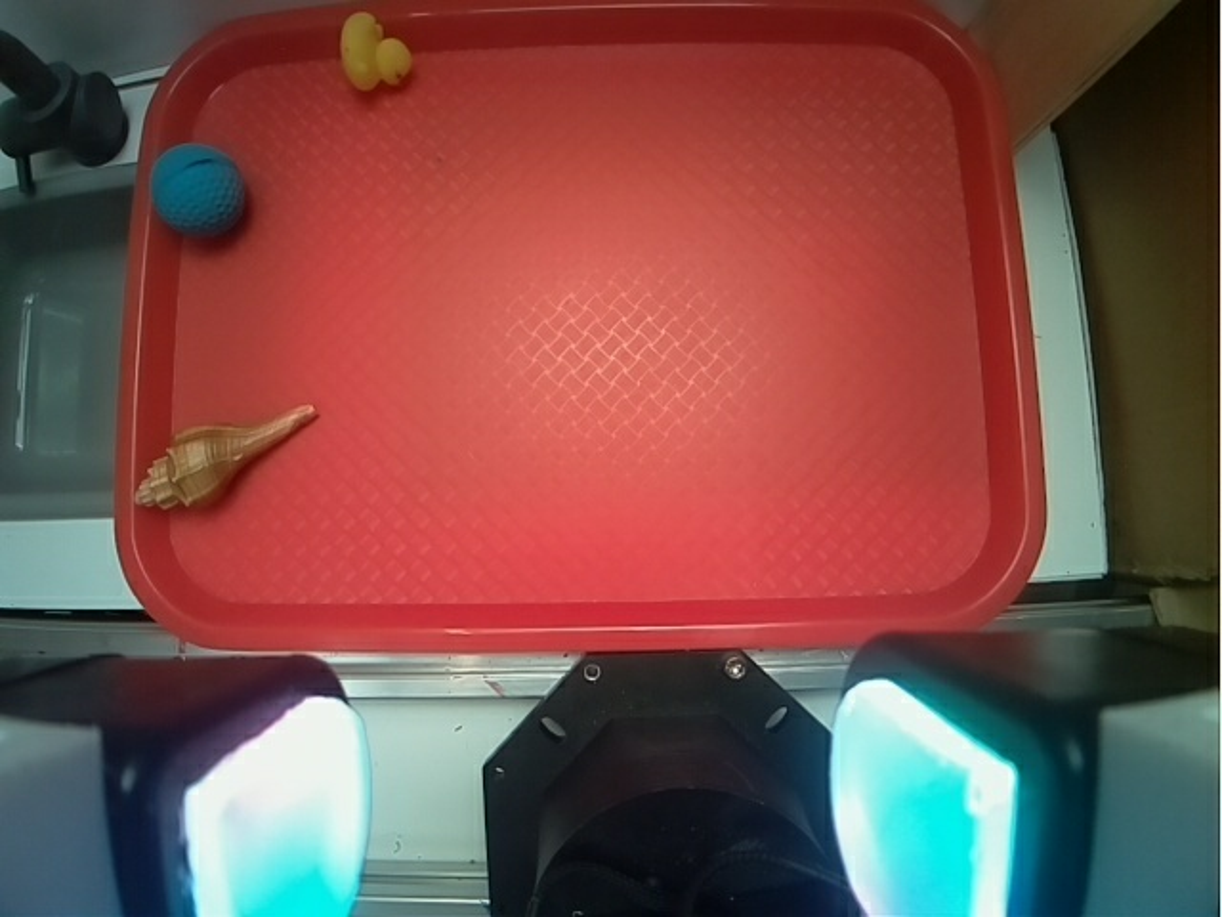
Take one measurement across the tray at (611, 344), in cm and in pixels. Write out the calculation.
Physical size ≈ 41.5 cm
Opposite edges: (125, 326), (1028, 326)
Size in the image = 1028 - 125 = 903 px
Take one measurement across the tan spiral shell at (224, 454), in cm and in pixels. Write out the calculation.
Physical size ≈ 2.4 cm
Opposite edges: (202, 427), (238, 472)
Size in the image = √((238 - 202)² + (472 - 427)²) = 58 px
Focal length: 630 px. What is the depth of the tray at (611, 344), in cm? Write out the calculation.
Distance = focal length · physical size / size in the image = 630 · 41.5 / 903 = 29.0 cm
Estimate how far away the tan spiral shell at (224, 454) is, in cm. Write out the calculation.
Distance = focal length · physical size / size in the image = 630 · 2.4 / 58 = 26.1 cm
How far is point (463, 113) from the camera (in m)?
0.30
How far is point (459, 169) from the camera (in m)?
0.29
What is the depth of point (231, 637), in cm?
26.9
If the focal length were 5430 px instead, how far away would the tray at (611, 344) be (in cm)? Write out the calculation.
Distance = focal length · physical size / size in the image = 5430 · 41.5 / 903 = 249.6 cm
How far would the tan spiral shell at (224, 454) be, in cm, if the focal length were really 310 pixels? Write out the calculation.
Distance = focal length · physical size / size in the image = 310 · 2.4 / 58 = 12.8 cm
